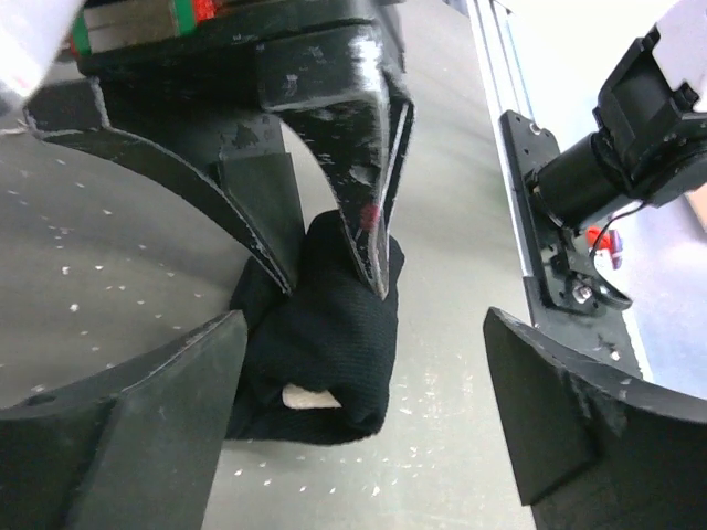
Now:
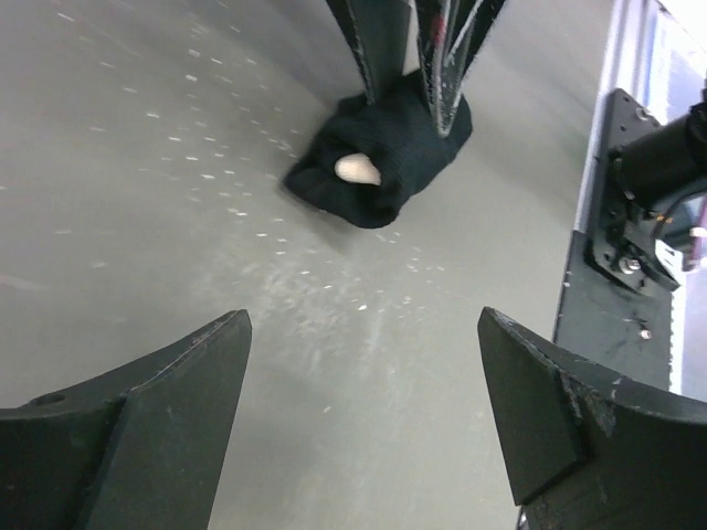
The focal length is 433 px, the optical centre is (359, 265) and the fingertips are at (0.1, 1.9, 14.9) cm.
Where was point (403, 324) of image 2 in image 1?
[420, 482]
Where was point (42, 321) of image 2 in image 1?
out of view
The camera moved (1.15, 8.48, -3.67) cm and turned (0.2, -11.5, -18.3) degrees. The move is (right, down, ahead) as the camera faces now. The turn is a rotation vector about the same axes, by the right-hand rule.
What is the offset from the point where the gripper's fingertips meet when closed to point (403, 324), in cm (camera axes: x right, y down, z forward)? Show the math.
In image 1: (420, 482)
Lens distortion: small
Corrected for the turn = (420, 482) rotated by (-0.2, 11.5, 18.3) degrees = (435, 514)
Shift in y = 514 - 324 = 190 px
Pixels from centre = 514 - 265 = 249 px
Depth = (focal length · move down - pixels from centre · move ahead) / shift = (433 · 8.48 - 249 · (-3.67)) / 190 = (3671.84 - (-913.83)) / 190 = 4585.67 / 190 = 24.1 cm
Right of the camera = (x - centre x) · depth / focal length = (403 - 359) · 24.1 / 433 = 2.4 cm
Down from the camera = (y - centre y) · depth / focal length = (324 - 265) · 24.1 / 433 = 3.3 cm
From the fingertips = (right, down, depth) - fingertips = (2.4, 3.3, 24.1) - (0.1, 1.9, 14.9) = (2.3, 1.4, 9.2) cm
If I closed now, would that point be between the fingertips? no
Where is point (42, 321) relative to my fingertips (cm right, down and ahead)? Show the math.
In image 1: out of view, so can't triangulate
Depth ≈ 16.6 cm
Right of the camera ≈ -12.3 cm
Down from the camera ≈ 2.2 cm
From the fingertips = (right, down, depth) - fingertips = (-12.3, 2.2, 16.6) - (0.1, 1.9, 14.9) = (-12.4, 0.3, 1.7) cm
If I closed now, would that point be between the fingertips? no
